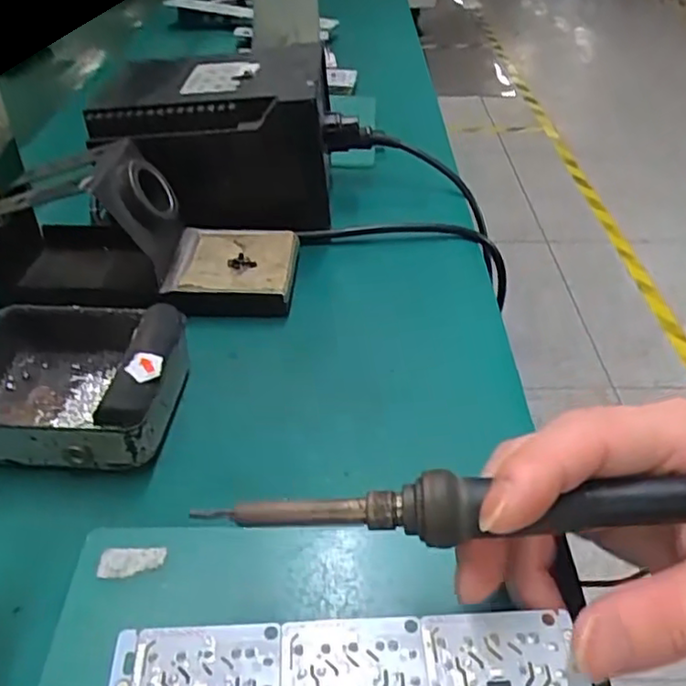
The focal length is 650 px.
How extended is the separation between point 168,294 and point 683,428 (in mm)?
254

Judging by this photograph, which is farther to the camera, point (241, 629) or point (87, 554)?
point (87, 554)

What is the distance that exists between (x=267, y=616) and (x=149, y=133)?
27.9 cm

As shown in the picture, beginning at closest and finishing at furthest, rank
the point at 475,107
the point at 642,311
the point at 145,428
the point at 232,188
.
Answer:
the point at 145,428, the point at 232,188, the point at 642,311, the point at 475,107

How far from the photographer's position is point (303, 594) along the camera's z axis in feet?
0.752

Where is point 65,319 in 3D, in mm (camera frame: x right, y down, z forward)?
(-136, -11, 320)

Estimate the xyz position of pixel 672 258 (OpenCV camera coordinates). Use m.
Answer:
(0.856, -0.220, 1.699)

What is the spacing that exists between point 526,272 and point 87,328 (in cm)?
152.1

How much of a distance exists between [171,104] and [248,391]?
0.183 metres

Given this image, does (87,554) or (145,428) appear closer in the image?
(87,554)

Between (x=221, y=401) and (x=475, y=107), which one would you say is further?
(x=475, y=107)

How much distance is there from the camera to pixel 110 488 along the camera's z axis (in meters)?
0.269

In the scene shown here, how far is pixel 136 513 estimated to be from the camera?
0.258m

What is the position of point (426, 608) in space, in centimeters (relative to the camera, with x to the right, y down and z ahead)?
(2.9, 9.2, 22.7)

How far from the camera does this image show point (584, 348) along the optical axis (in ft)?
4.740

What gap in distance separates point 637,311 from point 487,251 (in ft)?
4.674

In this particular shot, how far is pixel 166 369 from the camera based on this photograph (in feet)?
0.939

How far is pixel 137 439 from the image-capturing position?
0.263 m

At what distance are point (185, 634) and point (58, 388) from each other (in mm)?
163

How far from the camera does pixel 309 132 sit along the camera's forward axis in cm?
38.4

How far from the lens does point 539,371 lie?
1.426 meters

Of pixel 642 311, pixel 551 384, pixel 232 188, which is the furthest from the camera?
pixel 642 311

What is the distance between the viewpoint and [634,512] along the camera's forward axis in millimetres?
188
